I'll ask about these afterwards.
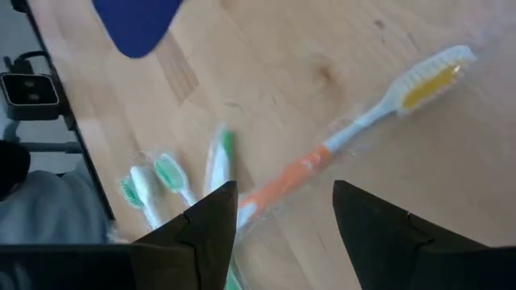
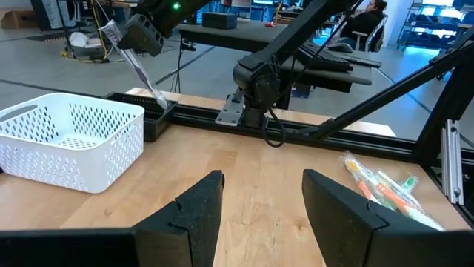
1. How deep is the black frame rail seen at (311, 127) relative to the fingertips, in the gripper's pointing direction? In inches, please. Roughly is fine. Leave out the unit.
16
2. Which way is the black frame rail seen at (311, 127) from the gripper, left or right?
right
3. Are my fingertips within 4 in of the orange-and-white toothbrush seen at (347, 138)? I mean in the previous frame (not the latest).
yes
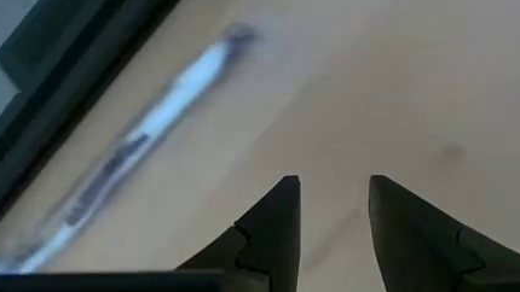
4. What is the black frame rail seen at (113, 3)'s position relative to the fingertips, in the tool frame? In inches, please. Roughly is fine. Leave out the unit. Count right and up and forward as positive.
[-3, 2, 3]
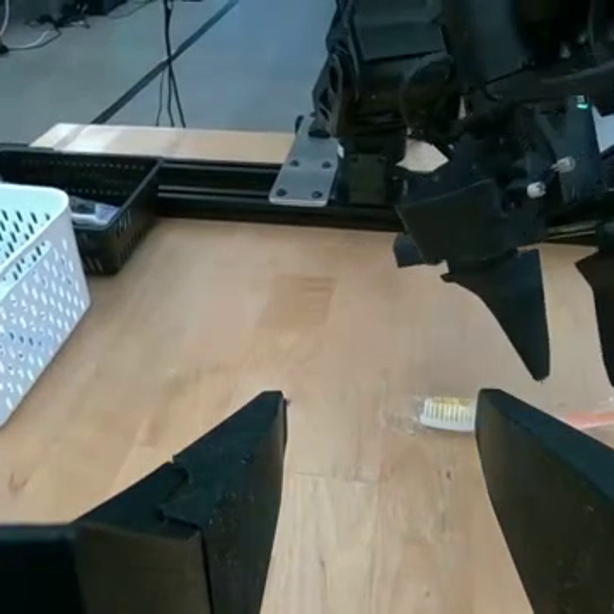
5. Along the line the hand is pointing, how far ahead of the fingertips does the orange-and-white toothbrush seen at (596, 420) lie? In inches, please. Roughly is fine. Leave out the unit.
7
